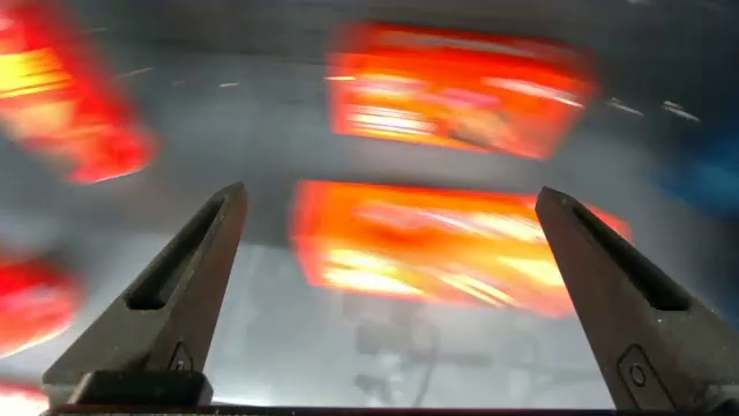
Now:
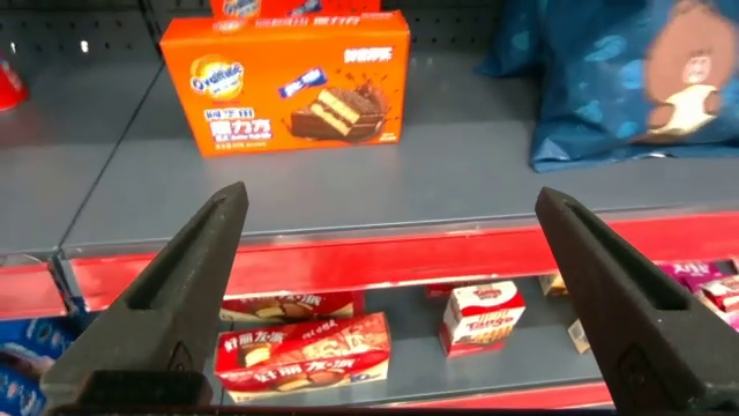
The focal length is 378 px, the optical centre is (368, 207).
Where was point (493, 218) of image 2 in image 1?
out of view
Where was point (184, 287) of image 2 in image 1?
on the gripper
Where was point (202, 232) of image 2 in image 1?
on the gripper
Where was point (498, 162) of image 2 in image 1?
hidden
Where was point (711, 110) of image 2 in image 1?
out of view
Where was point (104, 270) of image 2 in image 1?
out of view
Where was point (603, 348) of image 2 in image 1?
on the gripper
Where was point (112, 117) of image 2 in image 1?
hidden
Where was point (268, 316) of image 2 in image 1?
hidden
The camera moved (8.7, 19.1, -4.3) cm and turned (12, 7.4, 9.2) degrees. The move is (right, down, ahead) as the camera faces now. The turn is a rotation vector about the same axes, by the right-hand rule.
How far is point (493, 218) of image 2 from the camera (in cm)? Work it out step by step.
Match in image 1: out of view, so can't triangulate
Estimated depth ≈ 28.5 cm
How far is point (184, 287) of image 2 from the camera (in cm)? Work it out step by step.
Match in image 1: it moves with the camera, so can't triangulate
Estimated depth ≈ 8.0 cm
